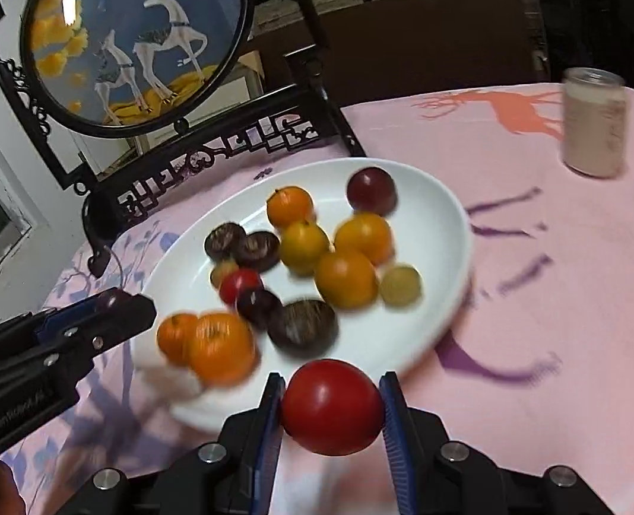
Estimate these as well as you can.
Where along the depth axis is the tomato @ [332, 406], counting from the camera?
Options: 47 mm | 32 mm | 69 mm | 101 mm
101 mm
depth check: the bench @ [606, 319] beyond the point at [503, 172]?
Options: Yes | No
No
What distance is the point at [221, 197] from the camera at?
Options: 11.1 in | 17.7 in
17.7 in
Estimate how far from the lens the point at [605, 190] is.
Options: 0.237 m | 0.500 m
0.237 m
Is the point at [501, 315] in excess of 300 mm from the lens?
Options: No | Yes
No
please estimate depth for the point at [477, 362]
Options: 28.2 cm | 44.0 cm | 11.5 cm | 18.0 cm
18.0 cm
